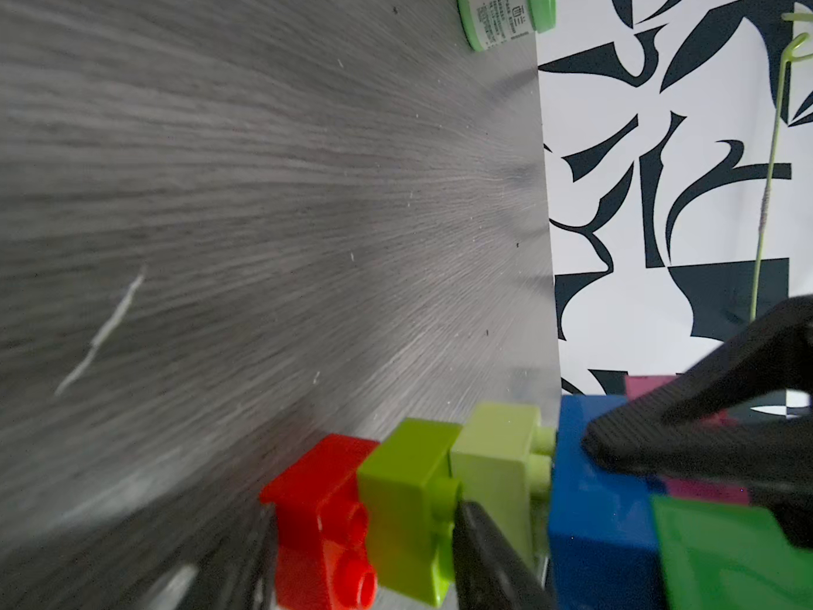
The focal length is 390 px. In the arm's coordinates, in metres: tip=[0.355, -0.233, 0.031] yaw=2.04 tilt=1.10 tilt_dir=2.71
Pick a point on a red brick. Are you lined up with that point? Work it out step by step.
Red brick: at (317, 527)
Going straight down, the gripper lands at: (349, 532)
Error right in the image ≈ -0.014 m
Error up in the image ≈ 0.006 m
Image right, in the arm's axes = (cos(yaw), sin(yaw)) = (cos(2.04), sin(2.04)) = (-0.452, 0.892)
Image up, in the arm's axes = (-sin(yaw), cos(yaw)) = (-0.892, -0.452)
Move = error right · image right + error up · image up = -0.014 · (-0.452, 0.892) + 0.006 · (-0.892, -0.452) = (0.001, -0.015) m
Target = tip + move = (0.355, -0.233) + (0.001, -0.015) = (0.356, -0.248) m
Distance to move = √(0.001² + (-0.015)²) = 0.015 m
Lined up (within 0.02 m)? 0.015 < 0.02, so yes
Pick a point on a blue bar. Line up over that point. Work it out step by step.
Blue bar: at (591, 546)
Going straight down, the gripper lands at: (349, 532)
Error right in the image ≈ 0.009 m
Error up in the image ≈ 0.004 m
Image right, in the arm's axes = (cos(yaw), sin(yaw)) = (cos(2.04), sin(2.04)) = (-0.452, 0.892)
Image up, in the arm's axes = (-sin(yaw), cos(yaw)) = (-0.892, -0.452)
Move = error right · image right + error up · image up = 0.009 · (-0.452, 0.892) + 0.004 · (-0.892, -0.452) = (-0.008, 0.006) m
Target = tip + move = (0.355, -0.233) + (-0.008, 0.006) = (0.347, -0.227) m
Distance to move = √((-0.008)² + 0.006²) = 0.010 m
Lined up before moving (within 0.02 m)? 0.010 < 0.02, so yes
